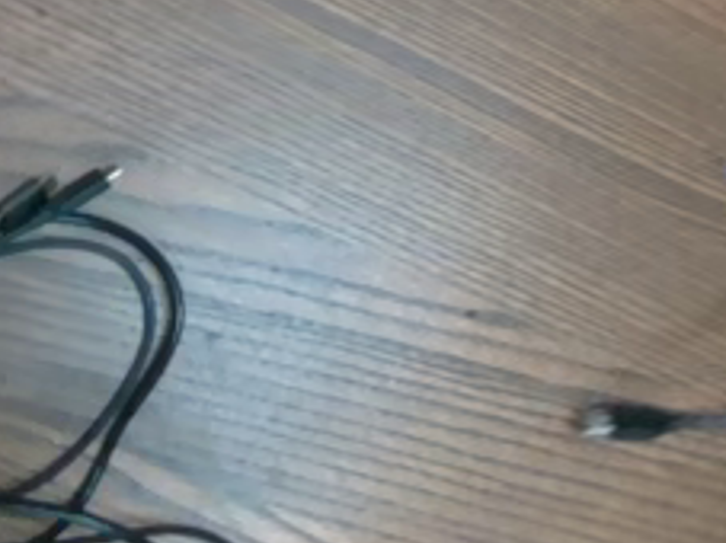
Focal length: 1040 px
From where this photo was taken, how far away is the point at (206, 97)? -> 17.8 inches
Give me the direct distance from the point at (315, 78) to the point at (206, 97). -> 1.9 inches
How far is the point at (164, 122) from where the picture was taken? -> 17.6 inches
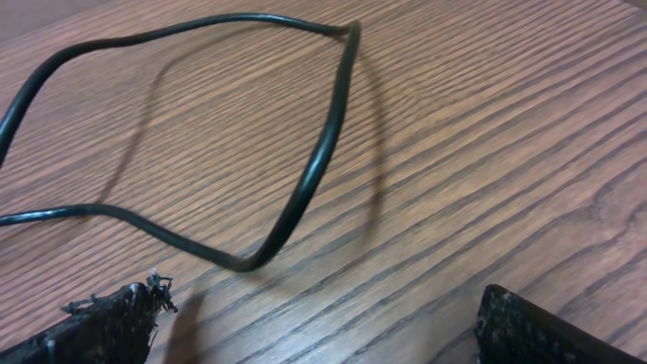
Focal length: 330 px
From where this photo was taken, how far away is the point at (518, 274)? -> 4.1 inches
Give me the direct distance from the point at (316, 137) to the point at (606, 163). -> 4.4 inches
How far is the point at (197, 310) from where the picture was taken? -> 4.4 inches
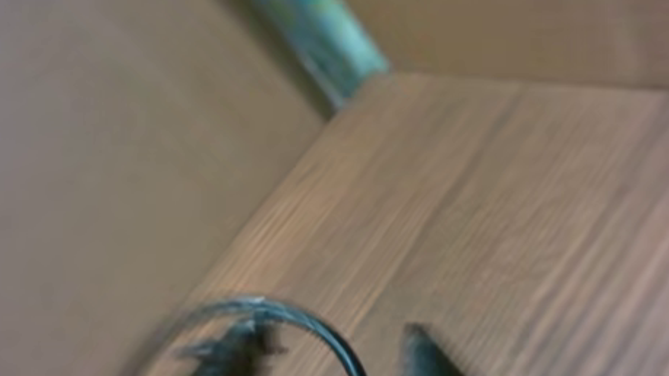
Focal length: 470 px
From where this photo was taken, how far away is the point at (233, 244)? -> 15.8 inches
Give me the direct distance from the point at (162, 0) to the point at (516, 316). -> 12.0 inches
How far is the point at (162, 0) from where the picture was taken? -> 13.1 inches
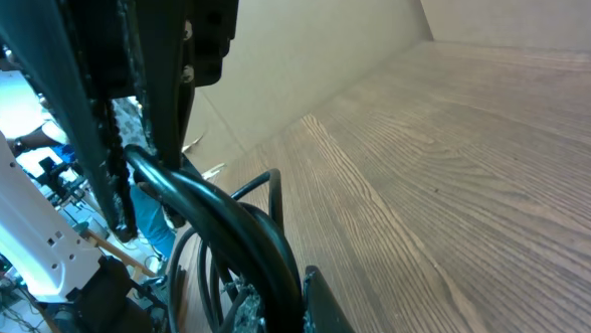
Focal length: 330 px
From where this photo was taken, how far away is the point at (297, 26)? -> 34.2 inches
Give me the direct distance from the point at (358, 169) to the point at (466, 85). -> 10.2 inches
How far is the point at (21, 15) from where the picture was taken? -> 3.0 inches
